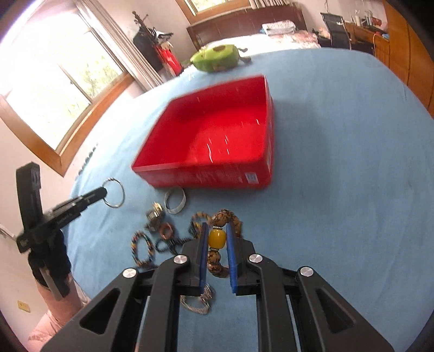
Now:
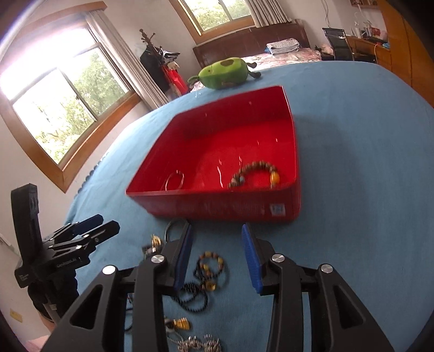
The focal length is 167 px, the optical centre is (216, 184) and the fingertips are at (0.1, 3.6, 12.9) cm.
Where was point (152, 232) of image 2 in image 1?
[153, 200]
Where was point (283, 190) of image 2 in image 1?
[255, 161]
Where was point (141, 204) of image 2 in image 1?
[143, 177]
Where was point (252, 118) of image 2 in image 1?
[239, 102]
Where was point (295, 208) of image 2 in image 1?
[266, 177]
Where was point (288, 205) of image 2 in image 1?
[260, 174]
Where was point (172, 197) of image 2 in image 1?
[170, 170]
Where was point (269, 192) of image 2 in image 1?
[243, 162]
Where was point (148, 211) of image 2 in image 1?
[149, 183]
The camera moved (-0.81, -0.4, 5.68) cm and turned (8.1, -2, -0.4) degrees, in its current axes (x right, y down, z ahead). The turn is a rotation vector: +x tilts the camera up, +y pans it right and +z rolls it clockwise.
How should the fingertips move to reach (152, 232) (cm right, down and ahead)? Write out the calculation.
In image 1: (153, 200)
Lens distortion: small
With the camera's turn undone = (153, 200) rotated by (-8.1, 2, 0.4) degrees = (158, 224)
Disparity in y = 224 - 232 = -8 px, too small to triangulate
Depth by eye ≈ 25.8 cm
Right of the camera ≈ -10.8 cm
Down from the camera ≈ 8.0 cm
Offset = (right, down, depth) - fingertips = (-10.8, 8.0, 25.8) - (0.1, 3.6, 12.9) = (-10.9, 4.4, 12.9) cm
Between the fingers? no
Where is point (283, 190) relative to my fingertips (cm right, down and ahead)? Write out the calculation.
In image 1: (255, 161)
Lens distortion: too large to triangulate
Depth by eye ≈ 13.3 cm
Right of the camera ≈ 5.6 cm
Down from the camera ≈ 0.5 cm
Offset = (right, down, depth) - fingertips = (5.6, 0.5, 13.3) - (0.1, 3.6, 12.9) = (5.5, -3.1, 0.4) cm
Between the fingers? no
